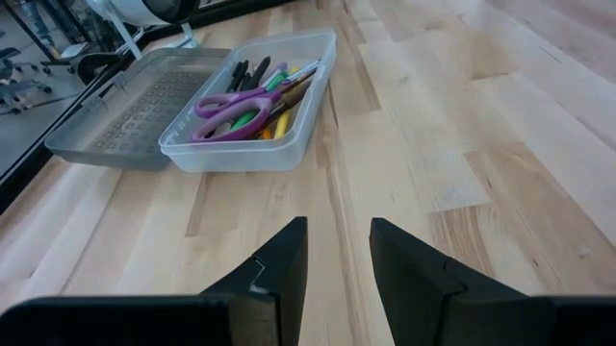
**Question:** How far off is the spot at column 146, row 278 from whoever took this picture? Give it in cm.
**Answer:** 23.1 centimeters

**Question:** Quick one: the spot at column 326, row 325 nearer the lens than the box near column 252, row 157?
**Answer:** yes

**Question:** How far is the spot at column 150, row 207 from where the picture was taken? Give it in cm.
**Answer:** 28.0 centimeters

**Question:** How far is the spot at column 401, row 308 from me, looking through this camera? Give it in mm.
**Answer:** 79 millimeters

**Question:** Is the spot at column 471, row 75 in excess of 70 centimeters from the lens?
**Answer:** no

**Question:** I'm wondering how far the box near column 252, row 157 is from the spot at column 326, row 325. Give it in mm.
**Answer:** 138 millimeters

